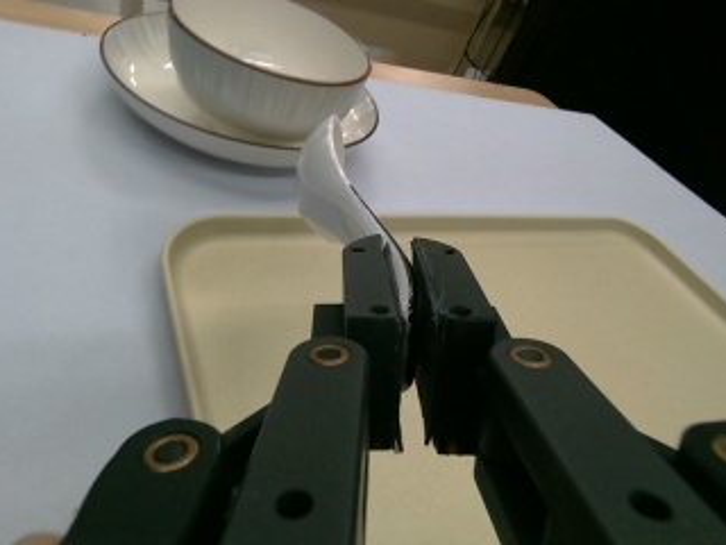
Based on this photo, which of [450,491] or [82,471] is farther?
[450,491]

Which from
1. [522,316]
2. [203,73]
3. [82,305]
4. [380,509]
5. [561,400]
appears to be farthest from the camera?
[522,316]

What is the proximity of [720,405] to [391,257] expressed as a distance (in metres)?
0.280

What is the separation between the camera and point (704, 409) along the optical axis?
28.1 cm

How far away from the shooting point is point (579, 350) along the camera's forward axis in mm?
278

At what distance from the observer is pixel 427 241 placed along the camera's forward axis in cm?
11.5

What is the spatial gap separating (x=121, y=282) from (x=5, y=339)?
0.155ft

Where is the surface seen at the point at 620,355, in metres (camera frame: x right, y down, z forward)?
(0.150, 0.048, 0.289)

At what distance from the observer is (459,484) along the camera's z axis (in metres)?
0.191

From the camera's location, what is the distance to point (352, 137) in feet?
1.025

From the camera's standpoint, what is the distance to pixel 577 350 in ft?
0.910

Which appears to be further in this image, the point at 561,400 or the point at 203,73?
the point at 203,73

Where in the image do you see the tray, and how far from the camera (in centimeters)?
(595,307), 31.5 centimeters

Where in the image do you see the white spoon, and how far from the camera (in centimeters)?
(330, 189), 15.6 centimeters

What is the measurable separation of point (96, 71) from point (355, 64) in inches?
6.91

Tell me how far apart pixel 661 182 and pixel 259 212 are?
466 mm

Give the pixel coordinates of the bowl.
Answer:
(268, 62)

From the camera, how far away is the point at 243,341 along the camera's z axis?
0.201 metres

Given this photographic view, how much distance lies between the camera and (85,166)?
0.250 metres

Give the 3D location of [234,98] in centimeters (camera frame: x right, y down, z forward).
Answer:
(-6.5, -8.9, 24.9)
